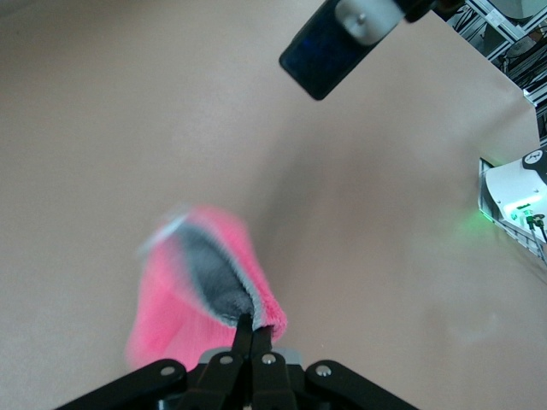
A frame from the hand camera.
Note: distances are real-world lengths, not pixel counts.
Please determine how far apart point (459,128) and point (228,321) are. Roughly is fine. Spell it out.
Thirty-five inches
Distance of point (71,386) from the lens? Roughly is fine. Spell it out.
Thirteen inches
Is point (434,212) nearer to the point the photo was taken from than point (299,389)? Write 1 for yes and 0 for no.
0
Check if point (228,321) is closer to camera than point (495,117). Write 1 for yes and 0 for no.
1
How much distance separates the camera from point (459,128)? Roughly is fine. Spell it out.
Thirty-four inches
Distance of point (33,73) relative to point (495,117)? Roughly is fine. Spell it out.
Forty-four inches
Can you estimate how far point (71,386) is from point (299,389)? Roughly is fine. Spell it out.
Twelve inches
